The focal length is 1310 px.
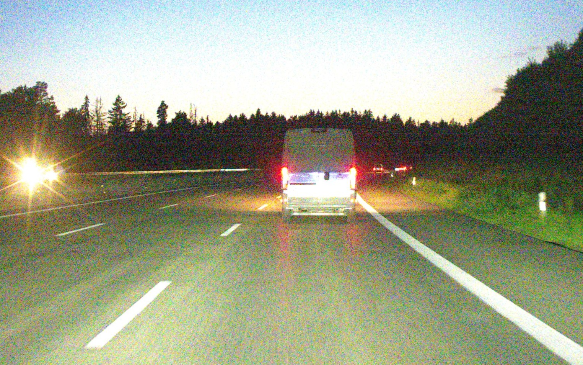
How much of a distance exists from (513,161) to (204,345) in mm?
57958

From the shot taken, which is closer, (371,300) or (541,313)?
(541,313)

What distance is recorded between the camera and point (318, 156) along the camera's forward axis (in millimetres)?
33576

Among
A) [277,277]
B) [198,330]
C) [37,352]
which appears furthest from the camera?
[277,277]

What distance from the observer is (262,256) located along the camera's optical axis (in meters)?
22.0

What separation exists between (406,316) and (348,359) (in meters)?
3.09

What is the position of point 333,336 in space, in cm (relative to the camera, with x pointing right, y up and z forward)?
(38, -138, 1187)

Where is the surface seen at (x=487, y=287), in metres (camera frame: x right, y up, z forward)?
(2.50, -1.33, 16.69)

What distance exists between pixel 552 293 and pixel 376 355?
19.2 ft

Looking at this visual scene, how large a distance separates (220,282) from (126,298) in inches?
88.9

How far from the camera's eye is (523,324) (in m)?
12.9

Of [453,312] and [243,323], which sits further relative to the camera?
[453,312]

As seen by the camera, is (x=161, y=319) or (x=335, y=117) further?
(x=335, y=117)

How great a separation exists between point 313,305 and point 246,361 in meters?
4.08

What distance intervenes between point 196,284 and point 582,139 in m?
42.9

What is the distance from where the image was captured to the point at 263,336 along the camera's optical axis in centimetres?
1176

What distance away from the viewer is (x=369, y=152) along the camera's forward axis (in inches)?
1323

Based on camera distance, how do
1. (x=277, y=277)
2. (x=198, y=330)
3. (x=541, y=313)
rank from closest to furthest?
(x=198, y=330)
(x=541, y=313)
(x=277, y=277)

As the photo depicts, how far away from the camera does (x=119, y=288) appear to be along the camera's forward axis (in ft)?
52.5

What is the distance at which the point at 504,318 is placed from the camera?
1341 cm

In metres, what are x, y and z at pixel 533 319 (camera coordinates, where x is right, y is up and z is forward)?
(2.45, -1.38, 13.29)

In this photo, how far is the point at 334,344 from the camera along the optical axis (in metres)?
11.3

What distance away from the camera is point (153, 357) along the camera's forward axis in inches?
408
